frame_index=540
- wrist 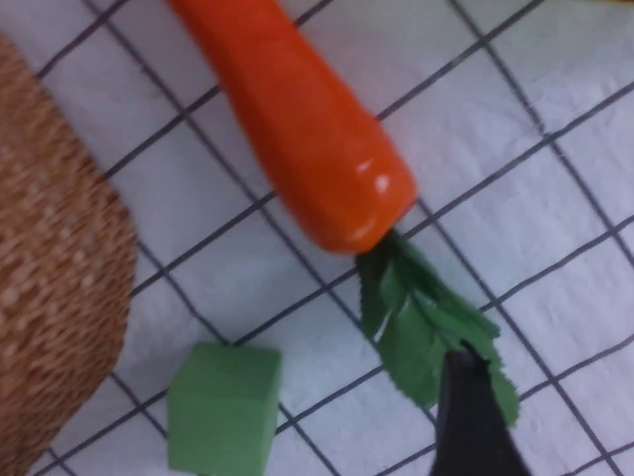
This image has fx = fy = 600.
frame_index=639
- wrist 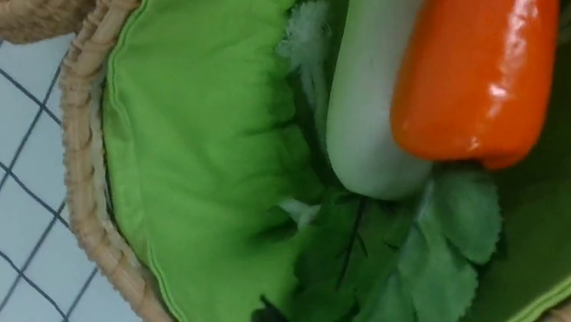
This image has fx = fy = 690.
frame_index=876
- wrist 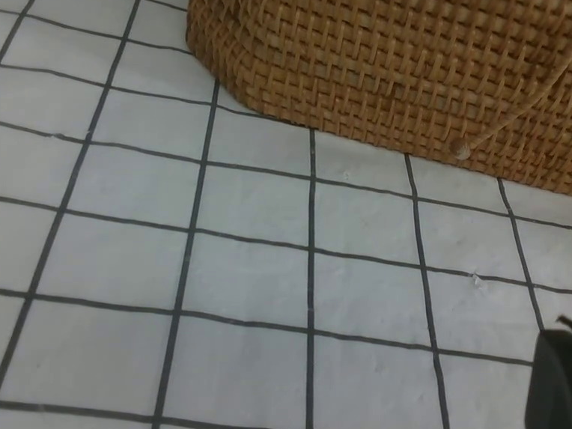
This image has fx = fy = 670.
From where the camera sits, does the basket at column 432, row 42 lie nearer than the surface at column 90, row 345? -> No
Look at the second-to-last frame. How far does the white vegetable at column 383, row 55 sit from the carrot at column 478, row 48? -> That's roughly 3.3 centimeters.
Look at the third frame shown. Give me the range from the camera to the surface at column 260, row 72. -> Close to 29.2 centimeters.
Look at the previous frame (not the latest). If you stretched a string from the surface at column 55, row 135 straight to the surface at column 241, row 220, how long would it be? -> Just about 16.2 centimeters.
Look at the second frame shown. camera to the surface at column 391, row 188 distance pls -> Approximately 23.8 centimeters.
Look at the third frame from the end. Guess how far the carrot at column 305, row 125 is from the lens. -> That's 18.0 centimeters.
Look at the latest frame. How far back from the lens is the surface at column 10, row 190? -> 24.9 centimeters from the camera.
